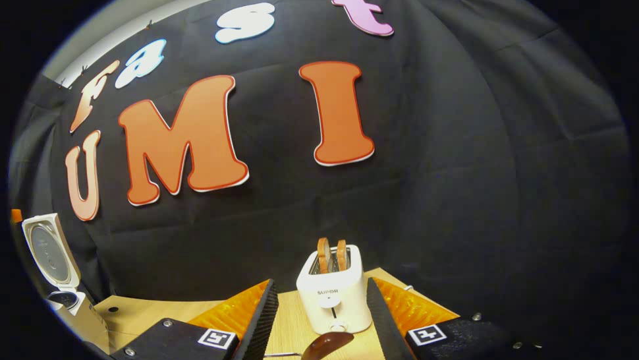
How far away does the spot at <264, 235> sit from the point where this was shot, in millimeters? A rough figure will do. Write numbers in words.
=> Four hundred ninety-seven millimetres.
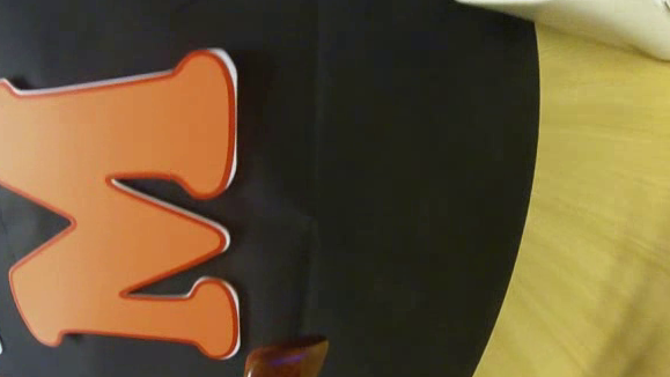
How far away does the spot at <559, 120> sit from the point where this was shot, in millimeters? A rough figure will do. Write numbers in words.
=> Four hundred fifteen millimetres.
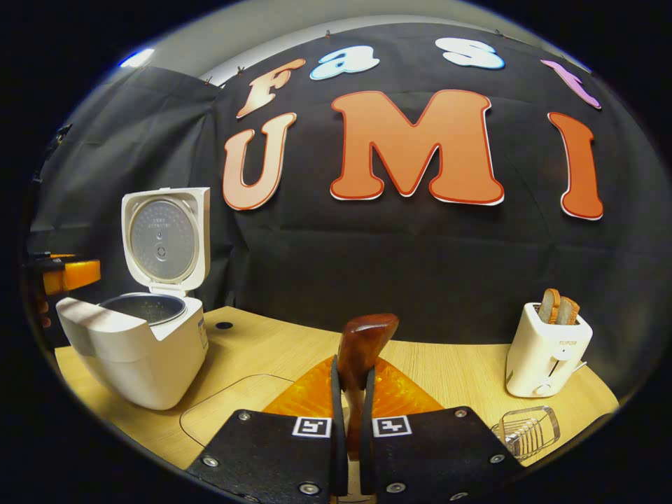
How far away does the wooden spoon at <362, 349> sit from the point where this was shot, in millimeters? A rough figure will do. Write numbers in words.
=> One hundred three millimetres.
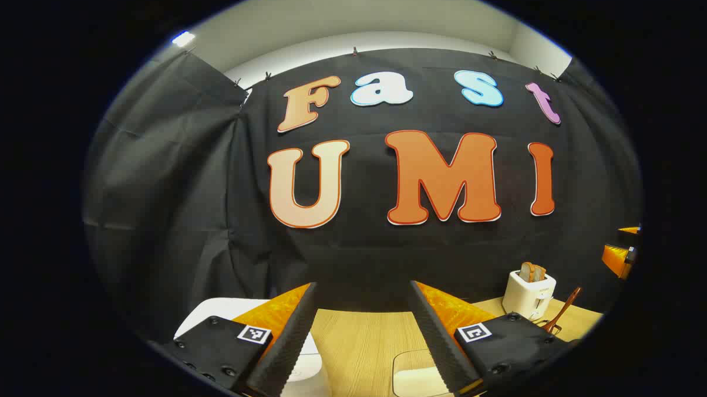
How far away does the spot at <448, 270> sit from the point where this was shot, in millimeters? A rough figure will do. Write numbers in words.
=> Five hundred eleven millimetres.
